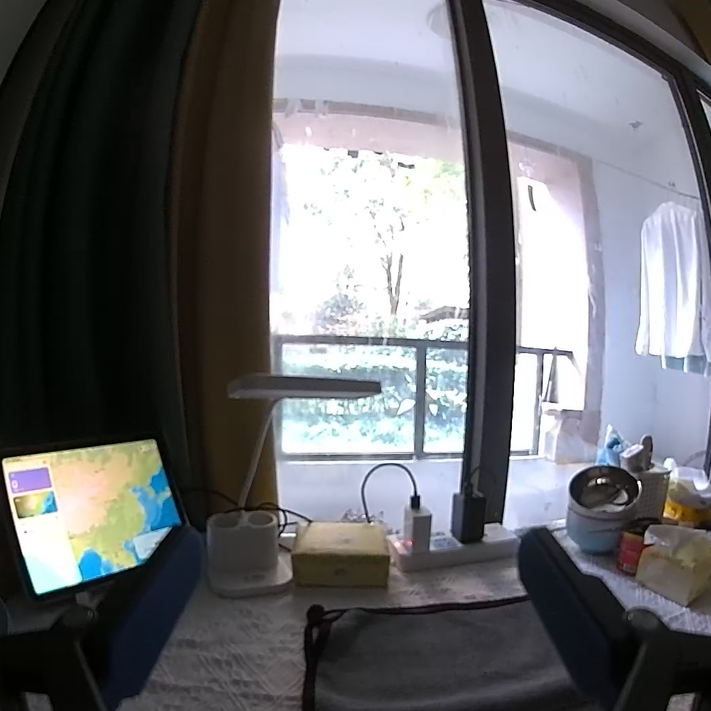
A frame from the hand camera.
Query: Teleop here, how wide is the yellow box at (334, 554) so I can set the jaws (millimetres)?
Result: Around 118mm, I'd say.
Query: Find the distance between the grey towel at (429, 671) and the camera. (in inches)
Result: Estimated at 12.7in.
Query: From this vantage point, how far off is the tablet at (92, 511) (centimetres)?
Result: Looks like 42.5cm.
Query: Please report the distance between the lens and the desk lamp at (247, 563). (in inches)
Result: 19.5in.
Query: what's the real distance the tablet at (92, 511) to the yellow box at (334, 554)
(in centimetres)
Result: Around 30.4cm.
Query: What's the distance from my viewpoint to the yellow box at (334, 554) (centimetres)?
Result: Estimated at 48.7cm.
